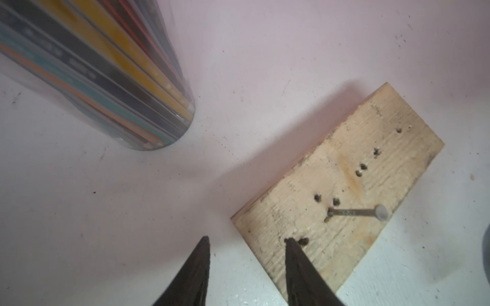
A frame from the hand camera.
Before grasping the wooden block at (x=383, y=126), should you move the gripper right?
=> Yes.
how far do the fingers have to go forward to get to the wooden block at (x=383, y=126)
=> 9.1 centimeters.
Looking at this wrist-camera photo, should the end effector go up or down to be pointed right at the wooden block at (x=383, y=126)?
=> Up.
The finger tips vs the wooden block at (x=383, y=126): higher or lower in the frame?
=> Lower.
